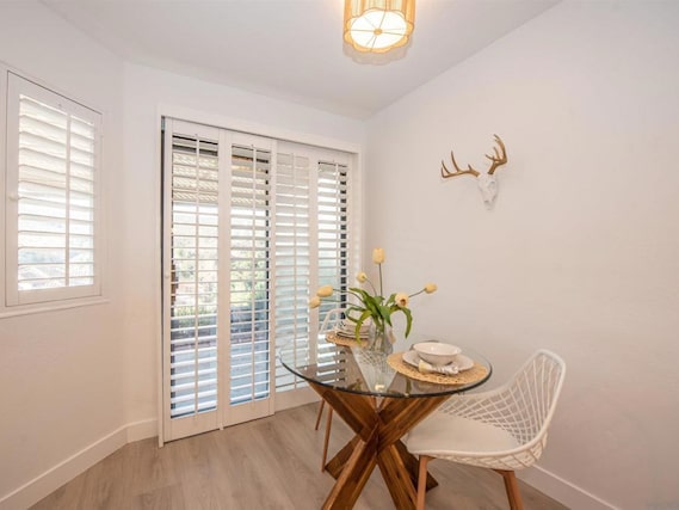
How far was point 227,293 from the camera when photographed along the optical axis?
7.15 ft

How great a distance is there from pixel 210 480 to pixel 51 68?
2371 mm

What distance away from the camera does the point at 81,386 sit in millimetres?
1697

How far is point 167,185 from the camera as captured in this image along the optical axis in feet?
6.49

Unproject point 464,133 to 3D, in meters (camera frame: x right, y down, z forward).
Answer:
(0.82, -0.81, 2.08)

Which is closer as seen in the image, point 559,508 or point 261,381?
point 559,508

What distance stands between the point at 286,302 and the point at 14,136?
1822mm

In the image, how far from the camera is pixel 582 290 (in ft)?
5.12

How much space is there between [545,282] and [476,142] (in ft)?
3.09

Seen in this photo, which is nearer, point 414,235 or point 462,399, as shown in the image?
point 462,399

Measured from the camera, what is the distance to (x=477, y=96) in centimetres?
200

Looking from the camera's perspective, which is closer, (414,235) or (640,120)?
(640,120)

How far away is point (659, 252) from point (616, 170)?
39 cm

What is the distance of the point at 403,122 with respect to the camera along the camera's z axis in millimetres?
2549

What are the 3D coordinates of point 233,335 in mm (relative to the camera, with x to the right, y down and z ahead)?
(-792, 589, 2224)

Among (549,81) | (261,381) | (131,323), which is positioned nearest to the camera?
(549,81)

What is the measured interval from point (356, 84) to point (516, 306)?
1.88 metres

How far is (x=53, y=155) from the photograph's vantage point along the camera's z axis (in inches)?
60.1

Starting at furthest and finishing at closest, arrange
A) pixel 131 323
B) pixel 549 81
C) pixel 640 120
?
pixel 131 323 → pixel 549 81 → pixel 640 120

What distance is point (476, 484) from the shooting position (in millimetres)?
1757

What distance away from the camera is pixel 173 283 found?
2.00 m

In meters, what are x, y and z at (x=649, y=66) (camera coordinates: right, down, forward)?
(1.30, -0.79, 1.37)

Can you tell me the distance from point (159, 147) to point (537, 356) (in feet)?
8.21
